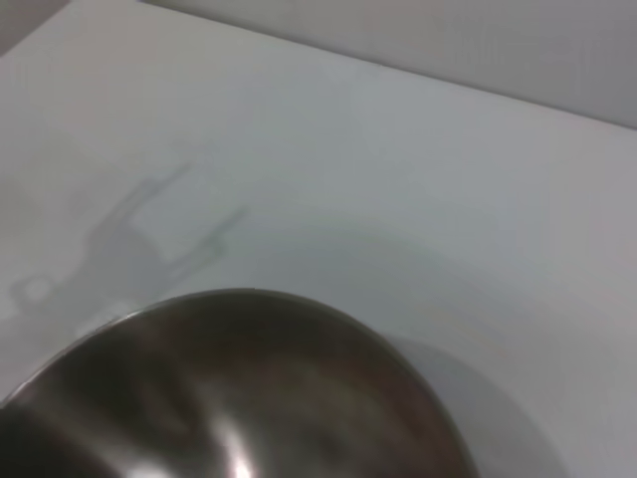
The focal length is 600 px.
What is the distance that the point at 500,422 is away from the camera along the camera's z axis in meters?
0.299

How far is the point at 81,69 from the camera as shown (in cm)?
55.2

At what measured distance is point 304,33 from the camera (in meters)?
0.489

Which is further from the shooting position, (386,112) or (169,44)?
(169,44)

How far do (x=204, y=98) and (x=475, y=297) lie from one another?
0.277 meters

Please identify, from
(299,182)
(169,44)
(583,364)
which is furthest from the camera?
(169,44)

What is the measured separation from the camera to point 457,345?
326mm

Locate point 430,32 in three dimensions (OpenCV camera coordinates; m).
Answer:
(0.071, -0.140, 0.407)

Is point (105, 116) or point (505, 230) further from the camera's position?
point (105, 116)

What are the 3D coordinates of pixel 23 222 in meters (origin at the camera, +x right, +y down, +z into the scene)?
(-0.222, -0.013, 0.448)

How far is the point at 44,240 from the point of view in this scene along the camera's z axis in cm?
43.2

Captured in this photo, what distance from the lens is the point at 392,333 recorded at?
33.8cm

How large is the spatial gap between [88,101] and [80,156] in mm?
69

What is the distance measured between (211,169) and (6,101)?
0.245 meters

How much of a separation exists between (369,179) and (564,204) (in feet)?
0.397

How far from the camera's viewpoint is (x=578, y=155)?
375mm

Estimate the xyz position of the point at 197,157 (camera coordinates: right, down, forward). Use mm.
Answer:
(-95, -61, 448)

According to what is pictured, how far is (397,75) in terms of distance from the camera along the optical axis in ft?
1.480

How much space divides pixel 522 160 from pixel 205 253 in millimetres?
211

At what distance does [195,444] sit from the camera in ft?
1.023

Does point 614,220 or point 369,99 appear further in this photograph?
point 369,99

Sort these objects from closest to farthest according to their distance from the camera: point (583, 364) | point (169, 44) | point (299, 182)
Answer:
point (583, 364), point (299, 182), point (169, 44)

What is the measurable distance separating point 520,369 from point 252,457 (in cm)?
14.4
